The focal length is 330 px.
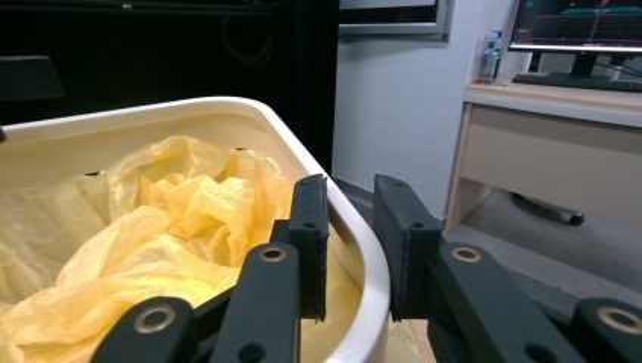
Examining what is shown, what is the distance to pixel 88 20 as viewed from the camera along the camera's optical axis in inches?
40.99

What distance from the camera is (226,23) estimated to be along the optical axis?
1371mm

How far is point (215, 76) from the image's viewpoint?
1.430 m

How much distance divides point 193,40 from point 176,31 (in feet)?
0.242

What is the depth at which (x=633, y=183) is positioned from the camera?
3.623ft

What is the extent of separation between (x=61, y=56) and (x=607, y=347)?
4.482ft

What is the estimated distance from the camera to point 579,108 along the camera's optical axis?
3.685 feet

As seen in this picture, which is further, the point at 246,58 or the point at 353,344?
the point at 246,58

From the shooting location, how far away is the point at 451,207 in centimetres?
161.1

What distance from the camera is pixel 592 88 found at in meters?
1.273

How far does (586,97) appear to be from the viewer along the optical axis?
3.882 feet

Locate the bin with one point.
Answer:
[333, 204]

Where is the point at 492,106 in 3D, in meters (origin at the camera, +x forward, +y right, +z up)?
(1.334, 0.708, 0.309)

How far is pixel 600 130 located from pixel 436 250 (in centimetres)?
141.0

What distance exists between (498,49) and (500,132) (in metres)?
0.332

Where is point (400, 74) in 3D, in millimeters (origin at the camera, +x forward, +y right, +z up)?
(1547, 383, 507)

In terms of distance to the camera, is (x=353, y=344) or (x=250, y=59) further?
(x=250, y=59)

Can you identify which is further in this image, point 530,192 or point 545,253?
point 545,253
